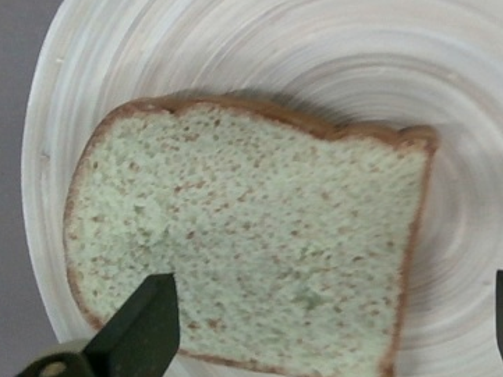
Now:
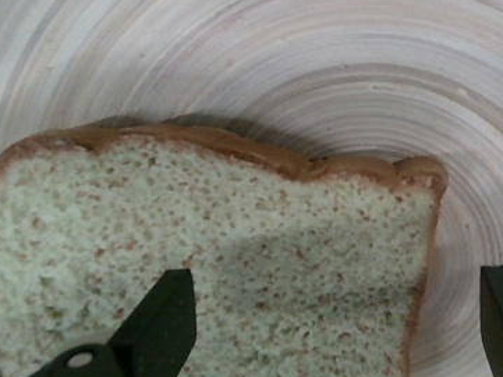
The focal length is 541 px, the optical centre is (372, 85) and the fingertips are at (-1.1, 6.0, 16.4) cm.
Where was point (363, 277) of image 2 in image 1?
[372, 214]
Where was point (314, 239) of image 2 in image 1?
[335, 185]
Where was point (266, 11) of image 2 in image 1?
[303, 11]
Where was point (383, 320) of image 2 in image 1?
[387, 248]
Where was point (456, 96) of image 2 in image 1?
[448, 79]
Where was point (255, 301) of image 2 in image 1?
[291, 229]
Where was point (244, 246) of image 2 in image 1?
[283, 188]
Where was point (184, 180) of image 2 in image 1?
[240, 137]
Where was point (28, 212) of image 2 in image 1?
[127, 157]
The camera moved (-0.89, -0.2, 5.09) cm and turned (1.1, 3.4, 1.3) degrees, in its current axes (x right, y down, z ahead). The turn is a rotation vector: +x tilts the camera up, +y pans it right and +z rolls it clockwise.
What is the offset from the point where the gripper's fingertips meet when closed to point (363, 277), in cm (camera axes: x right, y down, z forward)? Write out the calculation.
Match in image 1: (372, 214)
Lens distortion: small
Without the rotation = (372, 214) rotated by (-1.1, -3.4, -1.3) degrees = (343, 226)
Shift in y = 226 - 277 = -51 px
Pixels from centre = 226 - 85 = 141 px
Depth = (focal length × move down - pixels from centre × move ahead) / shift = (541 × (-0.2) - 141 × 5.09) / (-51) = (-108.2 - 717.69) / (-51) = -825.89 / (-51) = 16.2 cm
Right of the camera = (x - centre x) × depth / focal length = (363 - 372) × 16.2 / 541 = -0.3 cm
Down from the camera = (y - centre y) × depth / focal length = (277 - 85) × 16.2 / 541 = 5.7 cm
From the fingertips = (right, down, depth) - fingertips = (-0.3, 5.7, 16.2) - (-1.1, 6.0, 16.4) = (0.8, -0.3, -0.2) cm
Between the fingers? yes
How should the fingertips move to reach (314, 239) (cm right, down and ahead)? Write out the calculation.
Match in image 1: (335, 185)
Lens distortion: small
Without the rotation = (335, 185) rotated by (-1.1, -3.4, -1.3) degrees = (305, 198)
Shift in y = 198 - 239 = -41 px
Pixels from centre = 198 - 85 = 113 px
Depth = (focal length × move down - pixels from centre × move ahead) / shift = (541 × (-0.2) - 113 × 5.09) / (-41) = (-108.2 - 575.17) / (-41) = -683.37 / (-41) = 16.7 cm
Right of the camera = (x - centre x) × depth / focal length = (314 - 372) × 16.7 / 541 = -1.8 cm
Down from the camera = (y - centre y) × depth / focal length = (239 - 85) × 16.7 / 541 = 4.8 cm
From the fingertips = (right, down, depth) - fingertips = (-1.8, 4.8, 16.7) - (-1.1, 6.0, 16.4) = (-0.7, -1.2, 0.3) cm
Between the fingers? maybe
